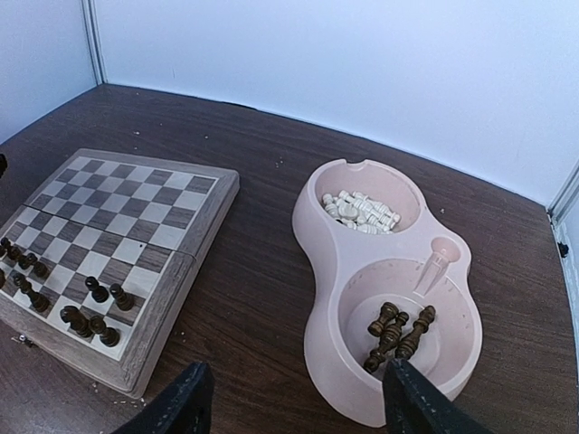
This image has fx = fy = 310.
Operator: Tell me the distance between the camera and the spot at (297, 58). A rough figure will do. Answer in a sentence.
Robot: From the lens, the spot at (297, 58) is about 513 millimeters away.
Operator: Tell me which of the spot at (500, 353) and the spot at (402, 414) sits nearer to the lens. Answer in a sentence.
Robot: Between the spot at (402, 414) and the spot at (500, 353), the nearer to the camera turns out to be the spot at (402, 414).
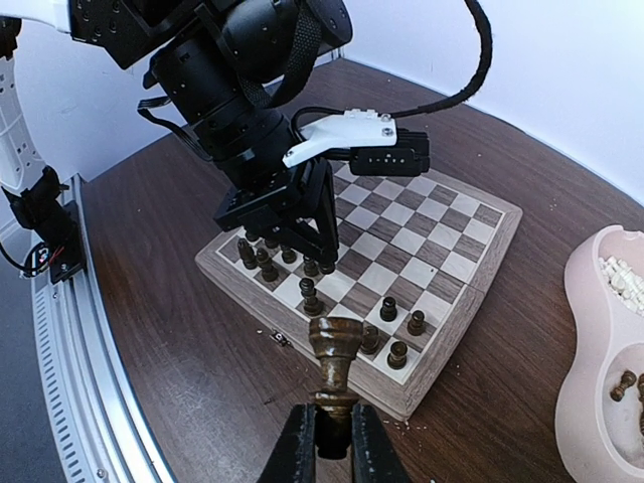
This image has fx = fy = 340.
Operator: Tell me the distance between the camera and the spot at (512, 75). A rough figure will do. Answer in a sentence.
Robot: From the lens, the spot at (512, 75) is about 508 millimeters away.
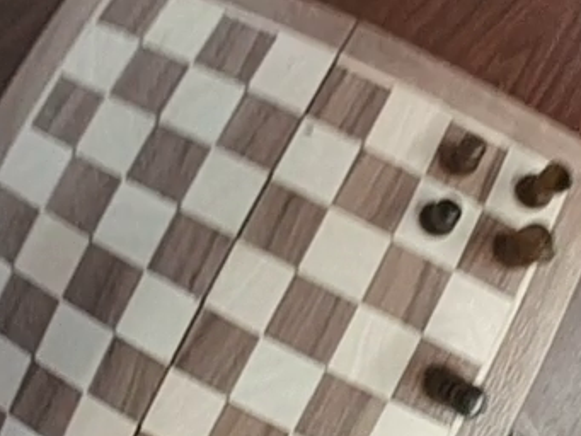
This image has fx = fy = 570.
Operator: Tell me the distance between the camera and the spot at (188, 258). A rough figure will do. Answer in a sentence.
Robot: From the lens, the spot at (188, 258) is about 242 millimeters away.
